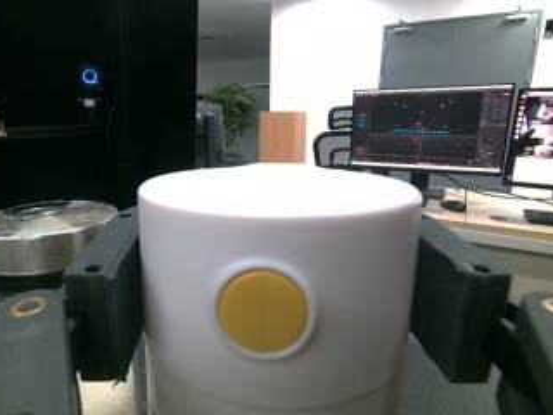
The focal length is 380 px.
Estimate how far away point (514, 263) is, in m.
1.21
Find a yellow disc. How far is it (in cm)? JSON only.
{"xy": [263, 306], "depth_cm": 6.2}
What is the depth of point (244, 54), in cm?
444.4
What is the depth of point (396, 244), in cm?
6.7
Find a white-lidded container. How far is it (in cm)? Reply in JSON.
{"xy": [279, 242], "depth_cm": 6.0}
